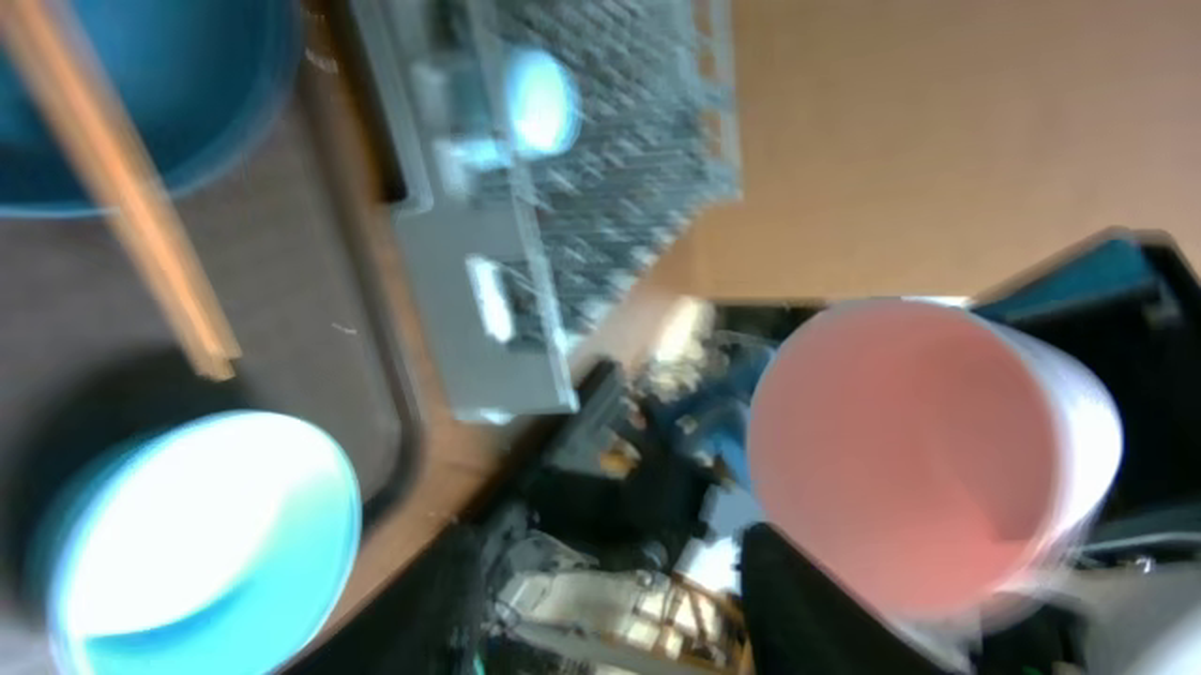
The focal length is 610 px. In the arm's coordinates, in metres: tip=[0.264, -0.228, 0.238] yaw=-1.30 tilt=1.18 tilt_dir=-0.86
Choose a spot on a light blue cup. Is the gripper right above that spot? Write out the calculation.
Light blue cup: pixel (197, 544)
Where the gripper would land: left of the picture
Error right in the picture ≈ 0.086 m
Error up in the picture ≈ -0.073 m
Picture right, in the arm's axes = (cos(yaw), sin(yaw)) = (cos(-1.30), sin(-1.30)) = (0.267, -0.964)
Picture up, in the arm's axes = (-sin(yaw), cos(yaw)) = (0.964, 0.267)
Move = error right × picture right + error up × picture up = 0.086 × (0.267, -0.964) + (-0.073) × (0.964, 0.267) = (-0.047, -0.102) m
Target = tip + move = (0.264, -0.228) + (-0.047, -0.102) = (0.217, -0.330) m
Distance to move = √((-0.047)² + (-0.102)²) = 0.112 m
Lined up (within 0.02 m)? 0.112 ≥ 0.02, so no
